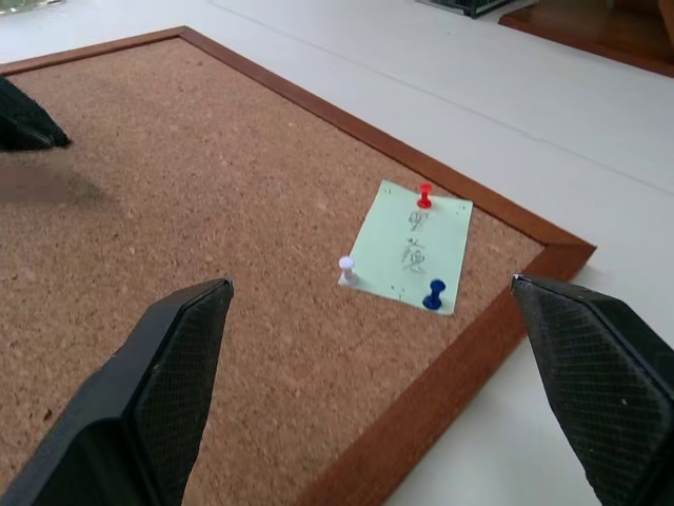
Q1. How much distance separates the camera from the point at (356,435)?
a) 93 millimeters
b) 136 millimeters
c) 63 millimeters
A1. b

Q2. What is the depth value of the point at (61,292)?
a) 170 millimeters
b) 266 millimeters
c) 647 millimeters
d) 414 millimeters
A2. a

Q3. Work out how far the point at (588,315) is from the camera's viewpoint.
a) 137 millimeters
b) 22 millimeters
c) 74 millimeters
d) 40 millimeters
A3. c

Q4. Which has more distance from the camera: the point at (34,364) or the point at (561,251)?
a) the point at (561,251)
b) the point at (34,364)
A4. a

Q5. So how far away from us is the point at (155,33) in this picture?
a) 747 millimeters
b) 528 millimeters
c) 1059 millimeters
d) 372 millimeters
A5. d

